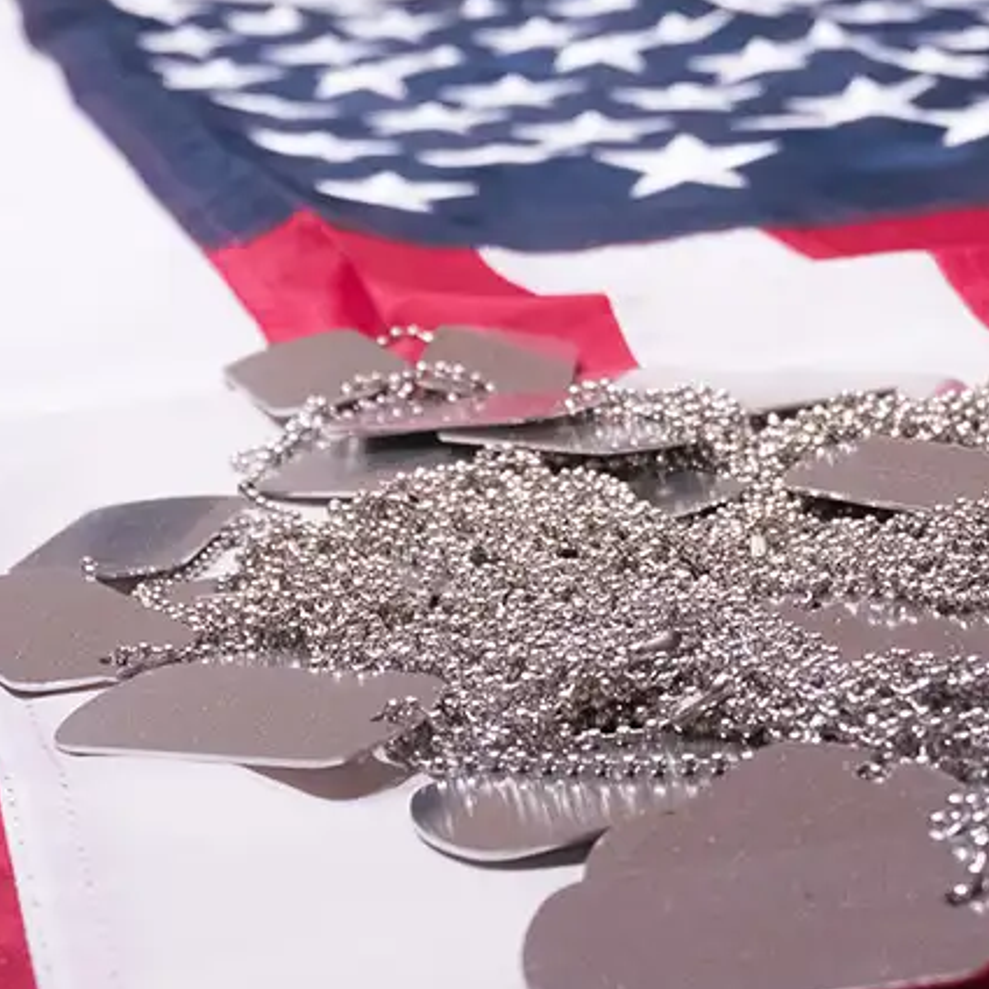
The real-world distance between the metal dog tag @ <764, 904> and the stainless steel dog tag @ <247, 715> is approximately 2.7 in.
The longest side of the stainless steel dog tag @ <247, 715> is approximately 1.7 in.
